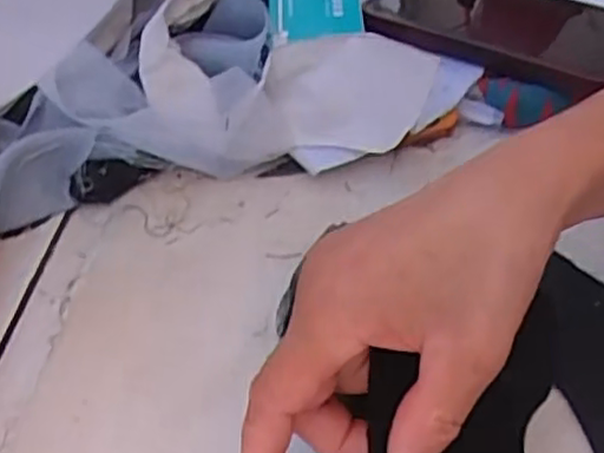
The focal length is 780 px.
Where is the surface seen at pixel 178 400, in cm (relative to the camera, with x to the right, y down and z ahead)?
(-5.3, 7.4, 33.9)

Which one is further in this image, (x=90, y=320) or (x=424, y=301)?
(x=90, y=320)

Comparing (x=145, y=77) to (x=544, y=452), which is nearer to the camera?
(x=544, y=452)

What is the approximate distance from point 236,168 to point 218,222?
34 mm

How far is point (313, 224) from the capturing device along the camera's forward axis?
0.401 metres

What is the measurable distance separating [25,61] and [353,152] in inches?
8.25

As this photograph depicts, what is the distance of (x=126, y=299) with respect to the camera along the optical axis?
1.223 ft

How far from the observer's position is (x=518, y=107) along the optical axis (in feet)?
1.418

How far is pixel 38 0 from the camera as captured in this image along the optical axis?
46.9cm

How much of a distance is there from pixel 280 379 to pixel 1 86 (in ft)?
0.972

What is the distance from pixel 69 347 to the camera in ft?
1.166

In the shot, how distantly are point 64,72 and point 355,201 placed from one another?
171 millimetres

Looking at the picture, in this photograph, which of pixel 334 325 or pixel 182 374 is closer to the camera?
pixel 334 325

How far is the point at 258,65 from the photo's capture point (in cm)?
41.9

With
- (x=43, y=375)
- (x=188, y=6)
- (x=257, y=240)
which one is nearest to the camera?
(x=43, y=375)

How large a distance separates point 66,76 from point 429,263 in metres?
0.253

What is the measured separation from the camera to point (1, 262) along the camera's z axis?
385 mm

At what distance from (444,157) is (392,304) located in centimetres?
20.8

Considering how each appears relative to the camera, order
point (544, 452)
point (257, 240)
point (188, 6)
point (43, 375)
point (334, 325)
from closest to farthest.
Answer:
point (334, 325) → point (544, 452) → point (43, 375) → point (257, 240) → point (188, 6)

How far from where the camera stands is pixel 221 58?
1.421 feet

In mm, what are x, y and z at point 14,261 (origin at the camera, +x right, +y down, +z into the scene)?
(-143, 17, 387)

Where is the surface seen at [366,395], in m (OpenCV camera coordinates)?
(0.023, 0.062, 0.289)

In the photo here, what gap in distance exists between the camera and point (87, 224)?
1.318ft
